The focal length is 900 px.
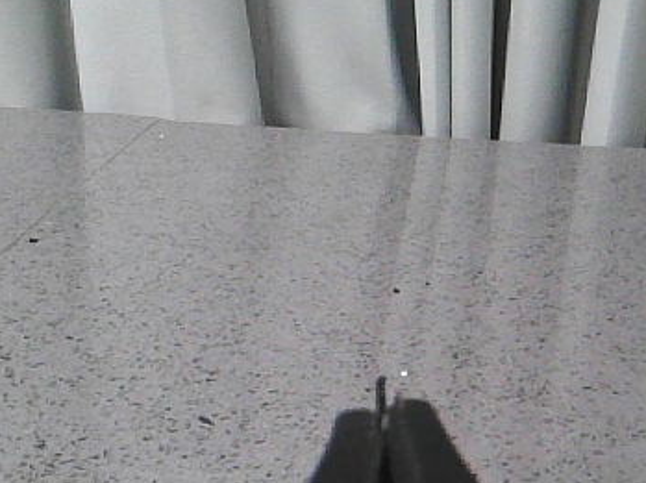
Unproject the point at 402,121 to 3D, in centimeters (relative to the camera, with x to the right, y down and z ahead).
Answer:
(5.9, -8.9, 66.6)

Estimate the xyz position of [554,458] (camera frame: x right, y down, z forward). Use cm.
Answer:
(7.3, 6.8, 28.4)

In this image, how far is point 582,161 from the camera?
22.61 inches

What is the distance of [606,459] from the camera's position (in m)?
0.283

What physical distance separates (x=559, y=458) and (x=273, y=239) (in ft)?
0.667

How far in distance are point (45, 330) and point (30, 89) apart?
0.354m

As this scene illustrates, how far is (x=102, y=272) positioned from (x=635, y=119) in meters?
0.398

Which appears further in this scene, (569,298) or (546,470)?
(569,298)

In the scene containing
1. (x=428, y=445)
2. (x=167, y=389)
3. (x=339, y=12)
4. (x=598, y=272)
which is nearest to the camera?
(x=428, y=445)

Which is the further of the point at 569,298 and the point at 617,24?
the point at 617,24

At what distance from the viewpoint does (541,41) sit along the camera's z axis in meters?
0.622

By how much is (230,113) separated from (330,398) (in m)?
0.369

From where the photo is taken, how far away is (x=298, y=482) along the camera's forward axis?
272 millimetres

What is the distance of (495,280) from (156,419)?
0.172 m

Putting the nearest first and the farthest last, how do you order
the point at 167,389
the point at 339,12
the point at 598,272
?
the point at 167,389
the point at 598,272
the point at 339,12

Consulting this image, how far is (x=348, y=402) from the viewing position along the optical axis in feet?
1.025

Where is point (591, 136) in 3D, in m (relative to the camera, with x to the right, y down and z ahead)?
(0.192, -0.075, 0.635)

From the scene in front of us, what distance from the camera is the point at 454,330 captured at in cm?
36.2

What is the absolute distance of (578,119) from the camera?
0.651 metres

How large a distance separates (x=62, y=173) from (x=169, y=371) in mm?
237

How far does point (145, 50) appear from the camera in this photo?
2.076 feet

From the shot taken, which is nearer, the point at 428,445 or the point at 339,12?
the point at 428,445

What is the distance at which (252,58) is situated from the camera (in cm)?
64.5
